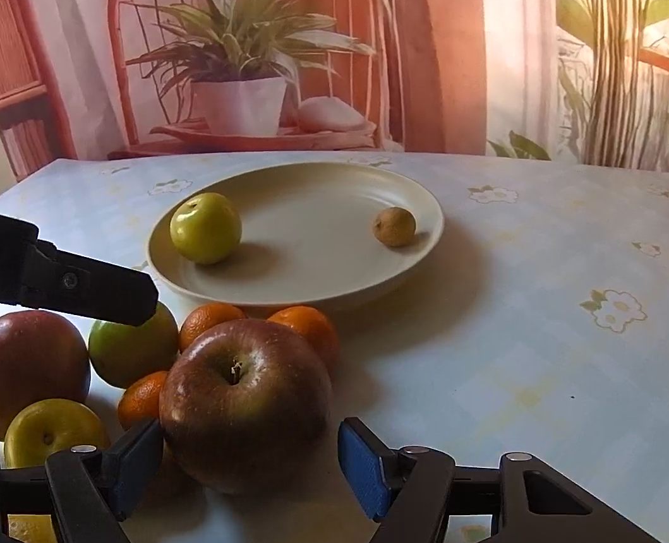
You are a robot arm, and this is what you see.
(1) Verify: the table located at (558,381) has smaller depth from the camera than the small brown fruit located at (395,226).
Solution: Yes
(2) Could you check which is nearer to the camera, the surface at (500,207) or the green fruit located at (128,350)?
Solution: The green fruit located at (128,350)
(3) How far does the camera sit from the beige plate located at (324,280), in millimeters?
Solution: 284 millimeters
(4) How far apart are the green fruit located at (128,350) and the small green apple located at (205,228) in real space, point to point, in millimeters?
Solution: 109 millimeters
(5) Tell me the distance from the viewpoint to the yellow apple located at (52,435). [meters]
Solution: 0.147 meters
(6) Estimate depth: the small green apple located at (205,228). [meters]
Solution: 0.287 meters
